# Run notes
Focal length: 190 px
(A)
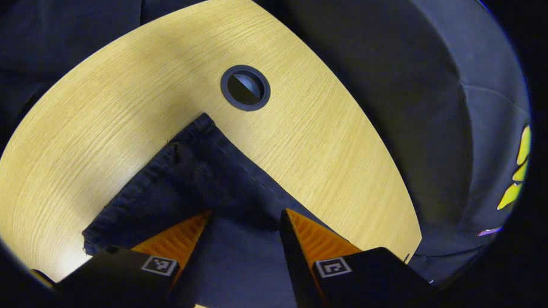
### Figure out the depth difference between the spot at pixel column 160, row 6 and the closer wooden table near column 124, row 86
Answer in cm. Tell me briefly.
Just about 9.0 cm.

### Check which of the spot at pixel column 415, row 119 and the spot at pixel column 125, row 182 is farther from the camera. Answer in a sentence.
The spot at pixel column 415, row 119 is more distant.

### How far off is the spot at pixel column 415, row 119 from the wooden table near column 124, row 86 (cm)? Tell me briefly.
roughly 47.1 cm

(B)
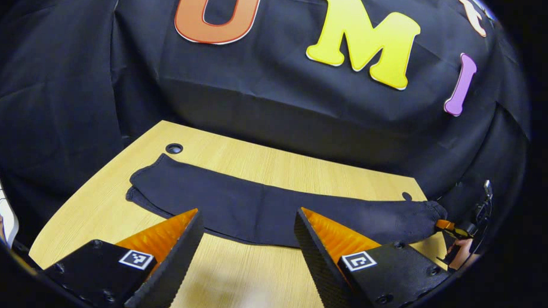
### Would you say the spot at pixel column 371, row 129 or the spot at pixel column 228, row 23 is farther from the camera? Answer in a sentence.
The spot at pixel column 371, row 129 is further.

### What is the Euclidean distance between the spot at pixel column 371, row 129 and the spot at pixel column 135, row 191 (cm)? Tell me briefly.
Somewhere around 72.0 cm.

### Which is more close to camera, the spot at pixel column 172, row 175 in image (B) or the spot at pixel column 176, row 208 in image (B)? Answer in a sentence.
The spot at pixel column 176, row 208 in image (B) is closer.

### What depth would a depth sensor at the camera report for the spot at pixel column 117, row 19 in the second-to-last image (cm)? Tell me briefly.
Maybe 20.7 cm.

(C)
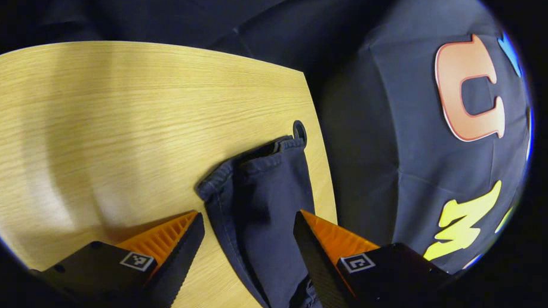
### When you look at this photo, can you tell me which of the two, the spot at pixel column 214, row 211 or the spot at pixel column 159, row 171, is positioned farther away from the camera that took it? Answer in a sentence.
The spot at pixel column 214, row 211 is more distant.

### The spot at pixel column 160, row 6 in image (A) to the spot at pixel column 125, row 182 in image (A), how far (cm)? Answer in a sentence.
That's roughly 43.4 cm.

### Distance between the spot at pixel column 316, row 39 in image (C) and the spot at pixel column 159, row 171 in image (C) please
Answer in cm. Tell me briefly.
approx 46.9 cm

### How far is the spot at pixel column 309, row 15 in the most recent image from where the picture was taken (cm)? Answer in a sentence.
I'd say 35.1 cm.

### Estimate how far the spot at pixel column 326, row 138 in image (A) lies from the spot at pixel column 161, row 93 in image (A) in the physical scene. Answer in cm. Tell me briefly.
Approximately 25.3 cm.

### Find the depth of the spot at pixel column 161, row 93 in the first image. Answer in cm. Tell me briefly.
Looks like 18.1 cm.

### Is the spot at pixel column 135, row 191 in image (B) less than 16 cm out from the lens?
no

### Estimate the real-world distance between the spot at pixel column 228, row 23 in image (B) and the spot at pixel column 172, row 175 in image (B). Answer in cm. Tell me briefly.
About 50.3 cm apart.

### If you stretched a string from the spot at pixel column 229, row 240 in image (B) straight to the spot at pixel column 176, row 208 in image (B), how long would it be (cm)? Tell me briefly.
About 13.1 cm, straight-line.

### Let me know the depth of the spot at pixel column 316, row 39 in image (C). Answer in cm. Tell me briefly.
Approximately 38.5 cm.

